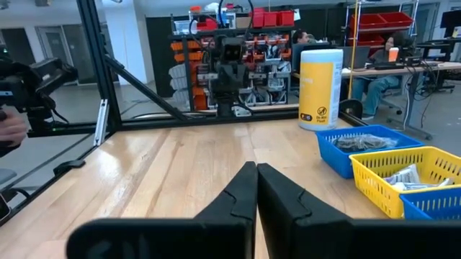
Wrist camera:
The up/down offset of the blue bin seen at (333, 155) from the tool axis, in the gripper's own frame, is 0.140 m down.
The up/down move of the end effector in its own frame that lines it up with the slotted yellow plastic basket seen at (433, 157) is 0.125 m down.
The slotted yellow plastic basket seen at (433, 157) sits 0.436 m from the gripper's fingertips.
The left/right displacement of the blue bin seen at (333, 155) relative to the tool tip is 0.176 m to the right.
